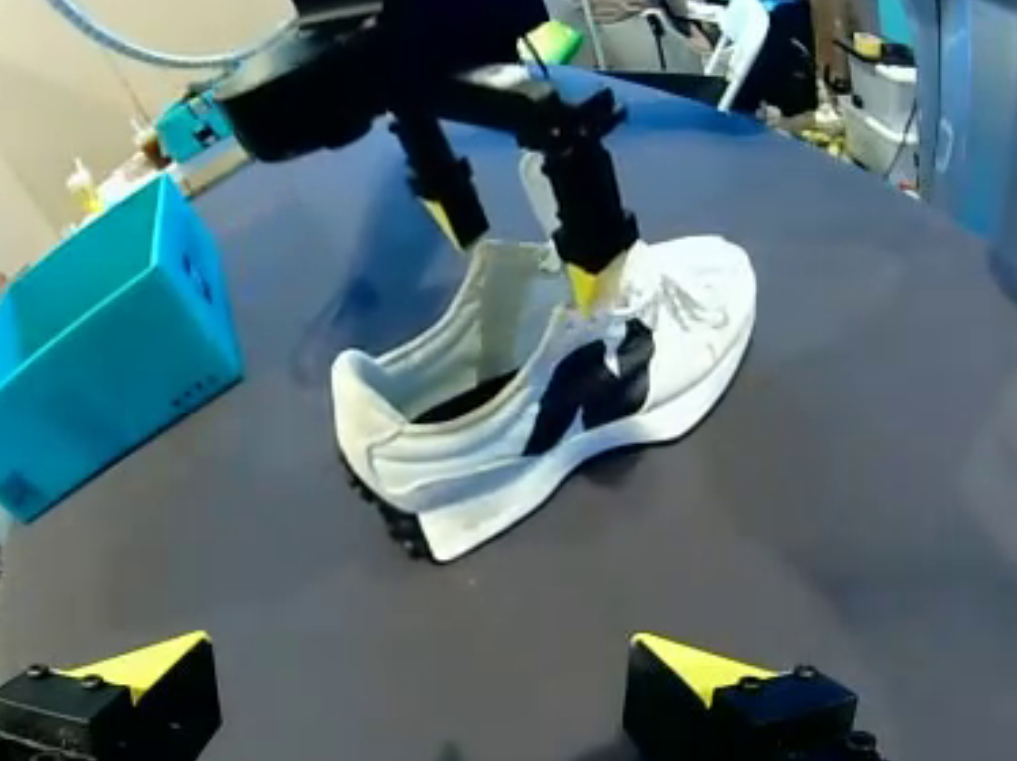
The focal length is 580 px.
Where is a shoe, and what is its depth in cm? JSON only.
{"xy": [463, 428], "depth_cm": 27.4}
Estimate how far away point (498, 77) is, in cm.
15.6
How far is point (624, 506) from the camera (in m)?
0.31
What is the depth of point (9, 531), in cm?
50.6
